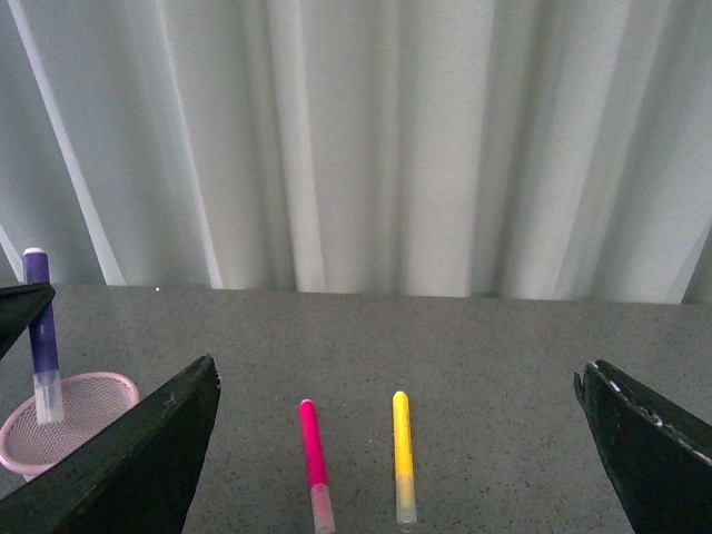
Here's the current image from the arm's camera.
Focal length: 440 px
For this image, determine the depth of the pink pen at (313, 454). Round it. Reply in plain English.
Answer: Approximately 40 cm.
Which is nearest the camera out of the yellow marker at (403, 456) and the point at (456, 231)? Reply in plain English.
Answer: I'd say the yellow marker at (403, 456).
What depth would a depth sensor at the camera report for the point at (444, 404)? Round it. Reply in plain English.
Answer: Close to 46 cm.
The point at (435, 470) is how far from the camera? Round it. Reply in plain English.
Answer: Roughly 40 cm from the viewpoint.
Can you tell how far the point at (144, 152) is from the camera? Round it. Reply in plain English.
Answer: It's roughly 60 cm from the lens.
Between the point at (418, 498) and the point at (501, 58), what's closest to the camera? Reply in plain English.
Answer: That's the point at (418, 498).
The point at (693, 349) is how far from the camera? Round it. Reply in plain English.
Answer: 54 cm, roughly.
